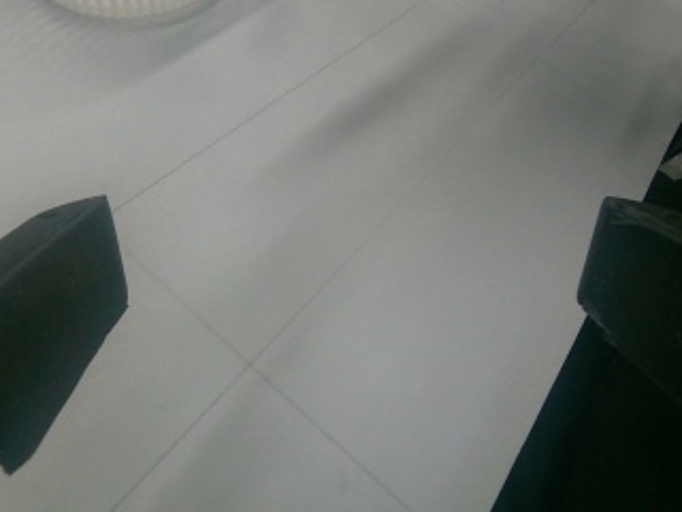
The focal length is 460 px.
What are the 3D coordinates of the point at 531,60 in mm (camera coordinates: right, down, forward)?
(138, -142, 340)

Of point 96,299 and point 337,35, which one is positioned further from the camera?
point 337,35

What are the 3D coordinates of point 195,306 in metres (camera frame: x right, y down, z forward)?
(-0.062, 0.021, 0.193)

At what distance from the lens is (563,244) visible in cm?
26.0

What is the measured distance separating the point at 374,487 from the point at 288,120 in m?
0.187

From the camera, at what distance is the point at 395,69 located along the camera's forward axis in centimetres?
29.9

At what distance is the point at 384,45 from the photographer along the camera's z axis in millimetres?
308

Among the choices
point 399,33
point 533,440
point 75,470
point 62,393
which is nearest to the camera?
point 62,393

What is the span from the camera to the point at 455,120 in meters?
0.288

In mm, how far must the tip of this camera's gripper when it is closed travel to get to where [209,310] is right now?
106

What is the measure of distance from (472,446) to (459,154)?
6.35 inches

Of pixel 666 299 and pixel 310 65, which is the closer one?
pixel 666 299

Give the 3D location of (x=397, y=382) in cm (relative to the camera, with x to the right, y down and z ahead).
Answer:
(2.4, 5.4, 19.9)

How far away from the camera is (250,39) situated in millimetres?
281

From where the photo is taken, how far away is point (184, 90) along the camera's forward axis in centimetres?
24.9

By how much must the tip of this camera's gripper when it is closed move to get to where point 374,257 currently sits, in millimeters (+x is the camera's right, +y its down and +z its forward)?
(16, 5, 118)

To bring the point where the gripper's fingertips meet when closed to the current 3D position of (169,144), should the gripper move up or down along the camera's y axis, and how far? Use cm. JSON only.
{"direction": "up", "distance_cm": 5.2}

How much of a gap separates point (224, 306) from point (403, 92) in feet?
0.585

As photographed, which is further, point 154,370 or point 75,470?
point 154,370

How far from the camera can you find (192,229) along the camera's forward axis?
21.0 cm

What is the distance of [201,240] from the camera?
0.209 m

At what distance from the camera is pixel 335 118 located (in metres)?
0.266

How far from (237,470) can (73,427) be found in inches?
2.39

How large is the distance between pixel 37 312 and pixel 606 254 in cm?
9.2

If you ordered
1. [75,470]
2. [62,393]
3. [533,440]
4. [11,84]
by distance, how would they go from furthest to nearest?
[11,84], [533,440], [75,470], [62,393]

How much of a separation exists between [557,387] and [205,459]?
15.8cm

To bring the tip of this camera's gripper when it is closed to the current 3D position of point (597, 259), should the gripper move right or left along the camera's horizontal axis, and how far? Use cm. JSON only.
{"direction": "right", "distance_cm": 4.6}
